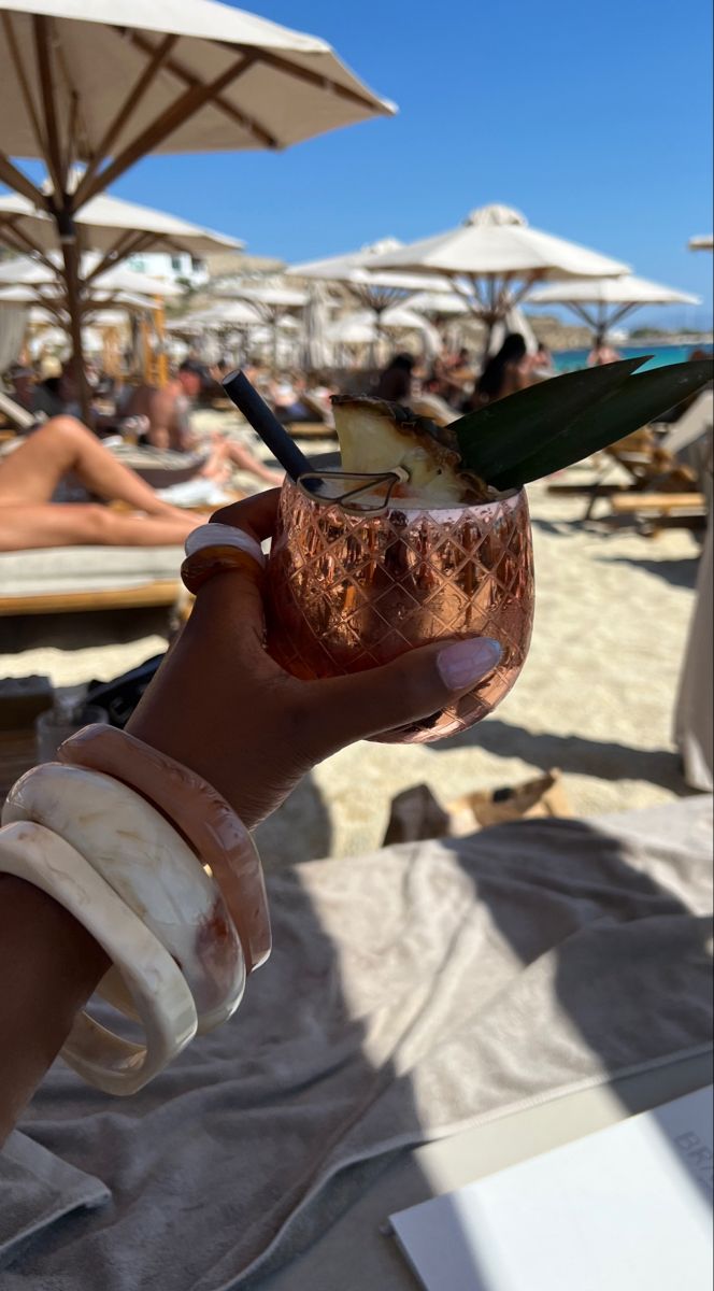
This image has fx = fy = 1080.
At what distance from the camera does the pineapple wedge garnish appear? 37 centimeters
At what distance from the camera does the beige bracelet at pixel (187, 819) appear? 33 centimeters
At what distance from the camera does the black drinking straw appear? 41 centimeters
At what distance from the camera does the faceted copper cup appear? 36 centimeters
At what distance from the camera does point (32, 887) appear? 33 centimeters
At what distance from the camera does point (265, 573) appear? 40 centimeters
